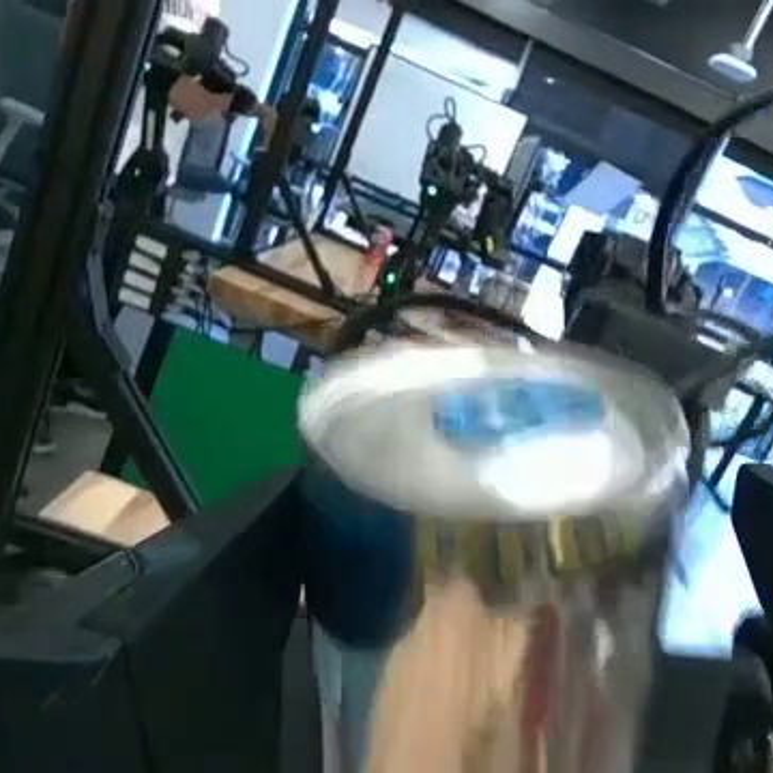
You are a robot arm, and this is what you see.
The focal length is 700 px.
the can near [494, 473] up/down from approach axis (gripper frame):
Up: 0.5 inches
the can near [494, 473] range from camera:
3.5 inches
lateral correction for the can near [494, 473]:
Left: 0.3 inches
